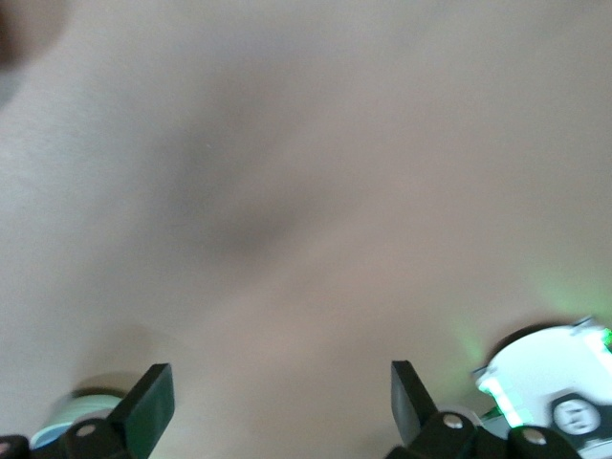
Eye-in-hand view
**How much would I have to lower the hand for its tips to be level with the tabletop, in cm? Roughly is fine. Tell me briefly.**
The tips are 20 cm up.

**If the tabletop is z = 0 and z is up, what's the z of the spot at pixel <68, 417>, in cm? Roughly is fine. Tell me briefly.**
It's 4 cm up.

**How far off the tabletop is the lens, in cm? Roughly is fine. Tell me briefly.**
It's 30 cm up.

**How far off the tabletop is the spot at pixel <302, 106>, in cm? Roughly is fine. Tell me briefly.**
Its height is 0 cm.

